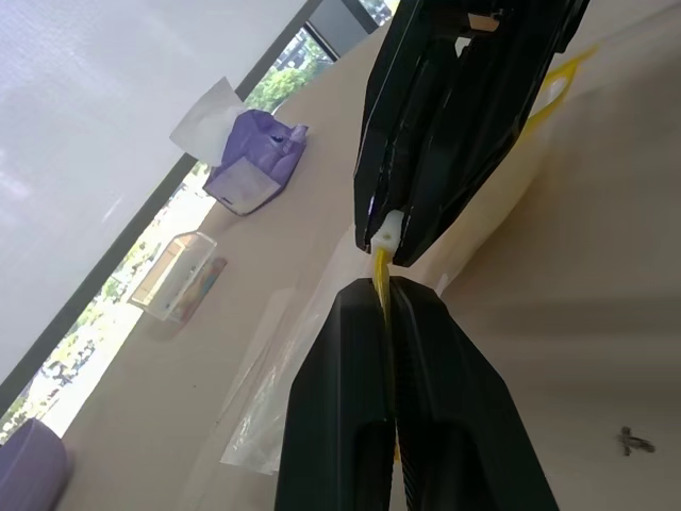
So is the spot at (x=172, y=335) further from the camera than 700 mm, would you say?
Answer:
No.
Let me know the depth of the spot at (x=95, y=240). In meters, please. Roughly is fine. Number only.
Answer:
0.77
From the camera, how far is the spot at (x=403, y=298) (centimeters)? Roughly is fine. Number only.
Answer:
8
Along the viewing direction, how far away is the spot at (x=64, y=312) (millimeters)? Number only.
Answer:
746
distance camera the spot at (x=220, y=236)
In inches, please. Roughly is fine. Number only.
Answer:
19
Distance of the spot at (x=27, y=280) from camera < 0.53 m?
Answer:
No.
